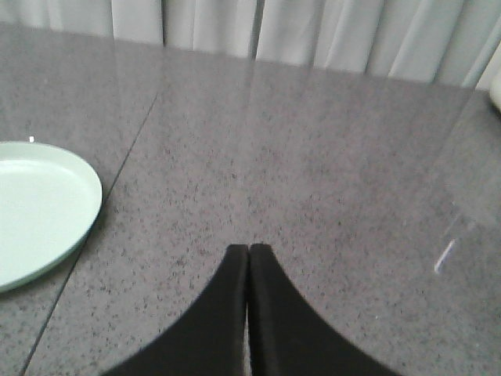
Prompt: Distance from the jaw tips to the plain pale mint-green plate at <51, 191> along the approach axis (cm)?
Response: The along-axis distance from the fingertips to the plain pale mint-green plate at <51, 191> works out to 25.2 centimetres.

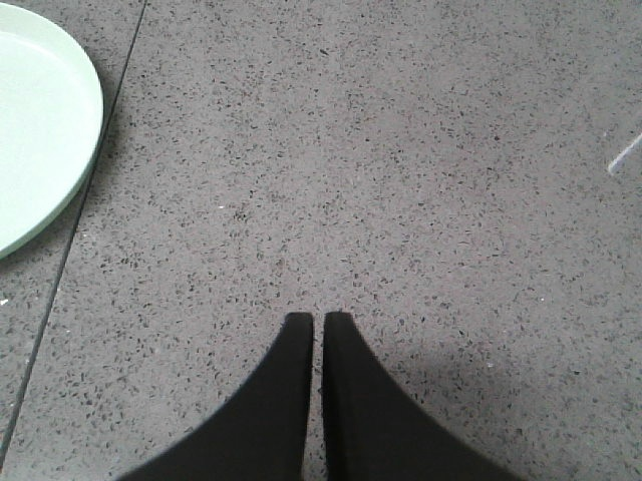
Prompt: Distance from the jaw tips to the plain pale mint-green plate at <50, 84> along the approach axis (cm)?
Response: The along-axis distance from the fingertips to the plain pale mint-green plate at <50, 84> works out to 20.9 centimetres.

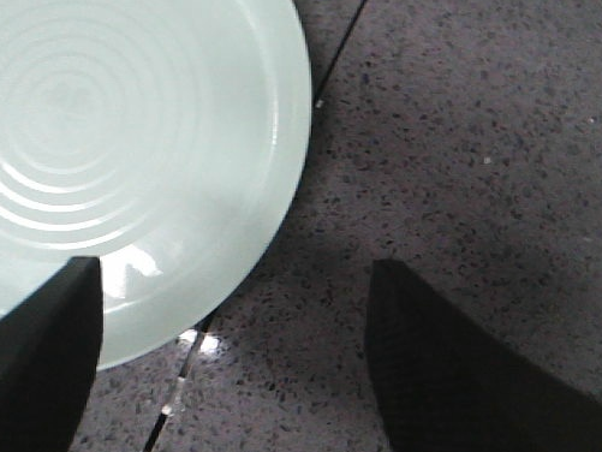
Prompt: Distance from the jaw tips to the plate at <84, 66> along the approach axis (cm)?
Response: The along-axis distance from the fingertips to the plate at <84, 66> works out to 12.6 centimetres.

